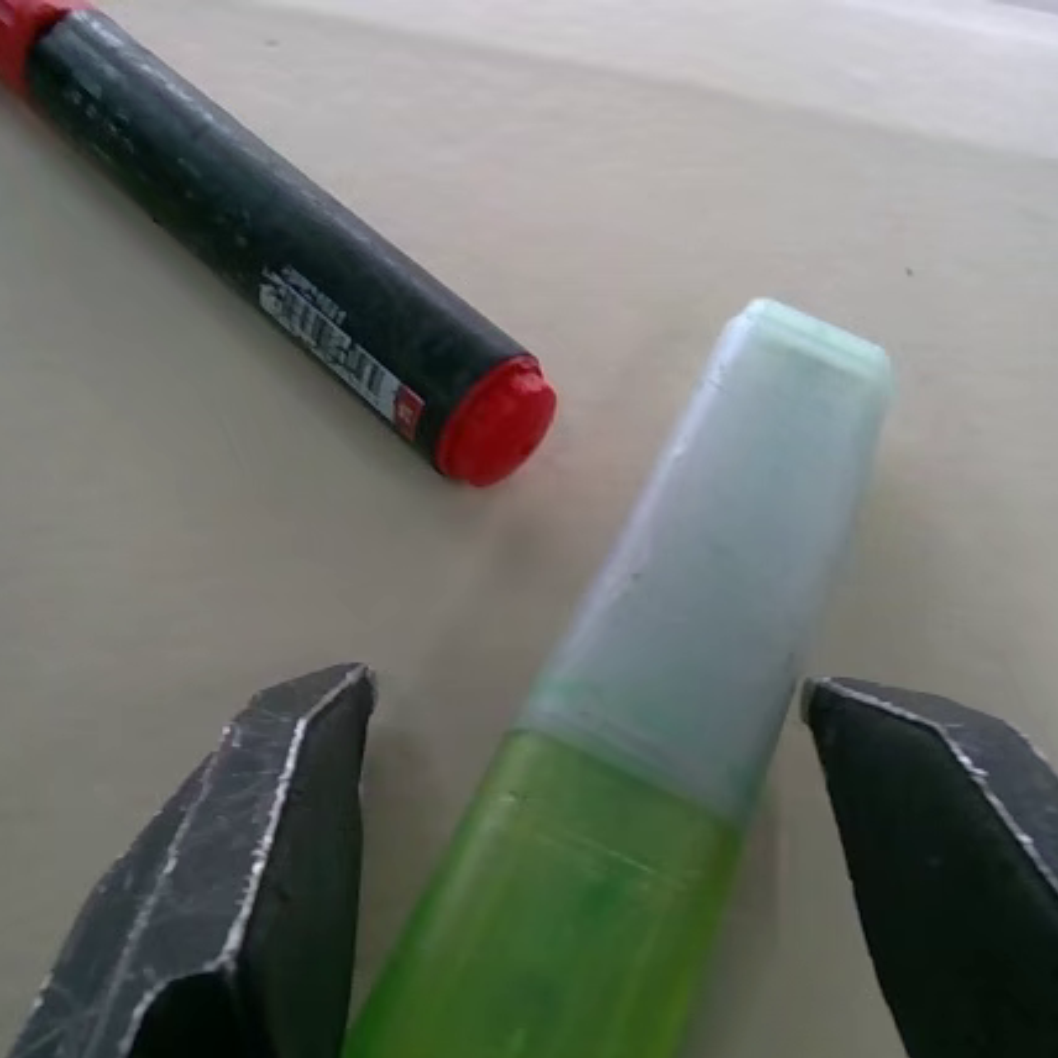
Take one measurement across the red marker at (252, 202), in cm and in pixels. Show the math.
Real size ≈ 1.7 cm
Opposite edges: (201, 260), (288, 162)
Size in the image = √((288 - 201)² + (260 - 162)²) = 131 px
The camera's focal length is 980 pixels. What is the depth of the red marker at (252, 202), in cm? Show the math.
Distance = focal length × real size / size in the image = 980 × 1.7 / 131 = 12.7 cm
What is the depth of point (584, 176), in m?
0.157
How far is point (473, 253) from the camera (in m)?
0.144
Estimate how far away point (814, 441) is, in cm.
11.7
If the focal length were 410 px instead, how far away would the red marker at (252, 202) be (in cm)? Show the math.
Distance = focal length × real size / size in the image = 410 × 1.7 / 131 = 5.3 cm
